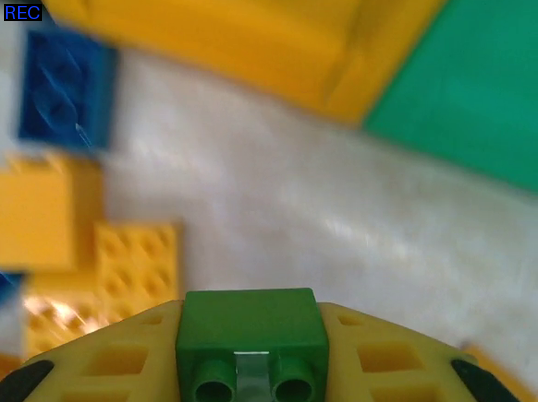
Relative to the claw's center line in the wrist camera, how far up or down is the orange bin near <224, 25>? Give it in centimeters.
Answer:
Nudge it 6.8 centimeters up.
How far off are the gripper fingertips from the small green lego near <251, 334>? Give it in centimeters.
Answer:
About 2.0 centimeters straight-line.
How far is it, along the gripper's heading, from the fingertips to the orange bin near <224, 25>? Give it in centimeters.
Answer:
6.2 centimeters or so.
